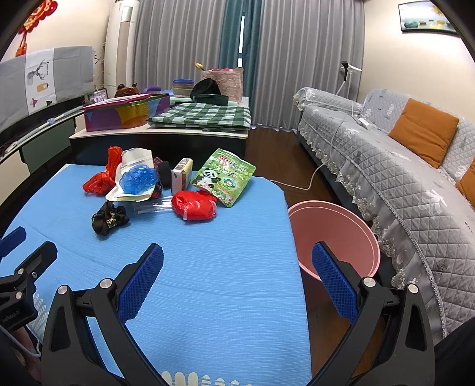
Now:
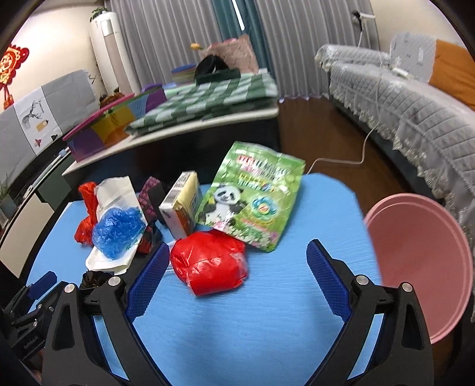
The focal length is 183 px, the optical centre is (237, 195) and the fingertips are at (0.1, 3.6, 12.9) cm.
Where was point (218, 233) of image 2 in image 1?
[204, 190]
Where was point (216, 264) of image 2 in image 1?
[201, 203]
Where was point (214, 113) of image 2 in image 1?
[210, 128]
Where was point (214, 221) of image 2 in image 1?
[202, 184]
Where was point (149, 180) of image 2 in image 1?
[156, 159]
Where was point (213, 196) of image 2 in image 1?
[202, 172]
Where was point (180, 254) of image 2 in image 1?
[182, 196]
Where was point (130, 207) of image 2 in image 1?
[152, 167]
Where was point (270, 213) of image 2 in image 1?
[232, 186]
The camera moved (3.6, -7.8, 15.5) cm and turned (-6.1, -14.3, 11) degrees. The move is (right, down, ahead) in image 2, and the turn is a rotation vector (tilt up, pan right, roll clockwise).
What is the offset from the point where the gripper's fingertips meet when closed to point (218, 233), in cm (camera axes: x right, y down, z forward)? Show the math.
Match in image 1: (204, 190)
Lens distortion: small
Without the rotation = (204, 190) rotated by (6.1, 14.3, -11) degrees = (248, 173)
Parallax in y = 173 - 233 = -60 px
Pixels from centre = 173 - 195 = -22 px
Depth = (focal length * move down - pixels from centre * move ahead) / parallax = (183 * (-7.8) - (-22) * 15.5) / (-60) = (-1427.4 - (-341)) / (-60) = -1086.4 / (-60) = 18.1 cm
Right of the camera = (x - centre x) * depth / focal length = (218 - 237) * 18.1 / 183 = -1.9 cm
Down from the camera = (y - centre y) * depth / focal length = (233 - 195) * 18.1 / 183 = 3.8 cm
From the fingertips = (right, down, depth) - fingertips = (-1.9, 3.8, 18.1) - (0.1, 3.6, 12.9) = (-2.0, 0.2, 5.2) cm
Between the fingers? no
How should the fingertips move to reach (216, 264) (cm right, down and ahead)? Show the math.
Match in image 1: (201, 203)
Lens distortion: small
Without the rotation = (201, 203) rotated by (6.1, 14.3, -11) degrees = (247, 186)
Parallax in y = 186 - 264 = -78 px
Pixels from centre = 186 - 195 = -9 px
Depth = (focal length * move down - pixels from centre * move ahead) / parallax = (183 * (-7.8) - (-9) * 15.5) / (-78) = (-1427.4 - (-139.5)) / (-78) = -1287.9 / (-78) = 16.5 cm
Right of the camera ≈ -2.0 cm
Down from the camera ≈ 6.7 cm
From the fingertips = (right, down, depth) - fingertips = (-2.0, 6.7, 16.5) - (0.1, 3.6, 12.9) = (-2.1, 3.1, 3.6) cm
Between the fingers? no
